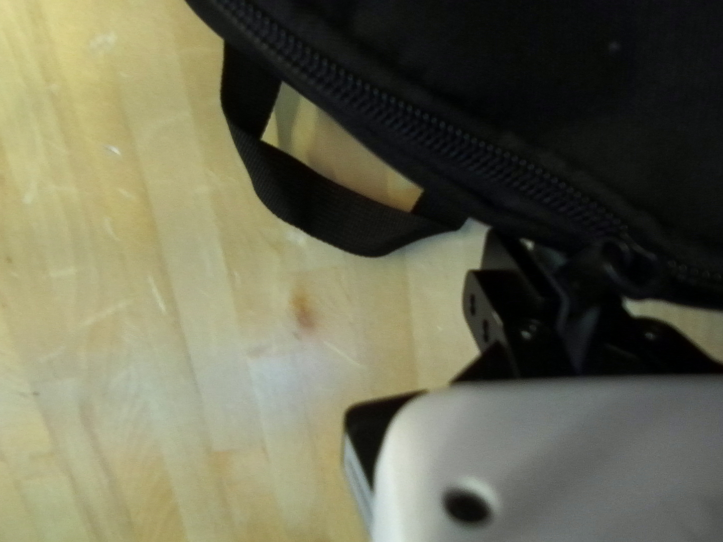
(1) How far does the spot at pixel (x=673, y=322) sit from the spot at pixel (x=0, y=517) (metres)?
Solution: 0.383 metres
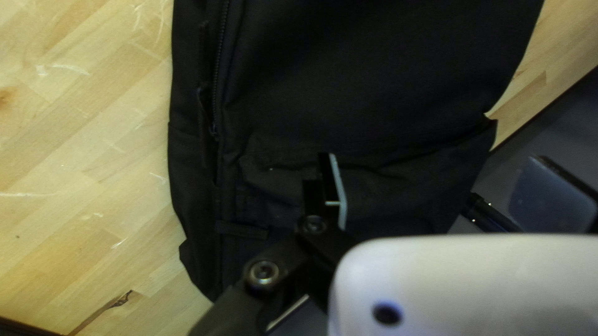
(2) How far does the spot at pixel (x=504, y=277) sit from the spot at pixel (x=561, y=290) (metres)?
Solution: 0.011 metres
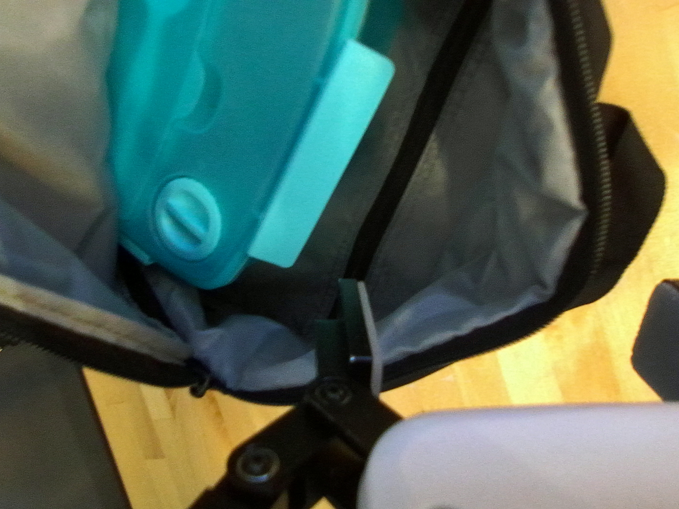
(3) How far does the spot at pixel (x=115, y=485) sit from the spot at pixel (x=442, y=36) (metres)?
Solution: 0.643 metres
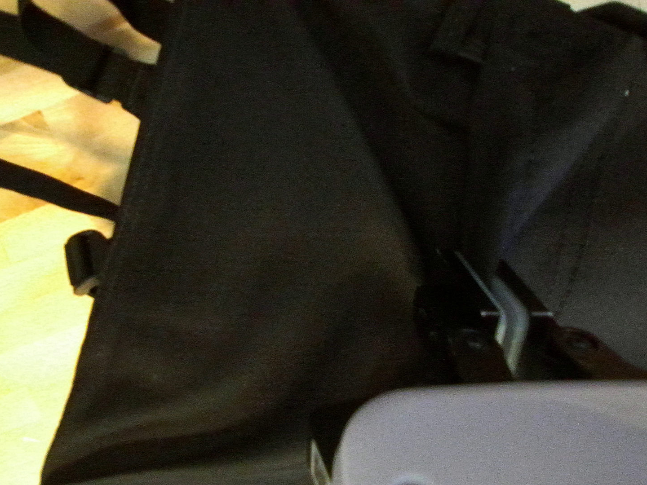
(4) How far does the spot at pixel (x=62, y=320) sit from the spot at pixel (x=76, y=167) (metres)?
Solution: 0.108 metres
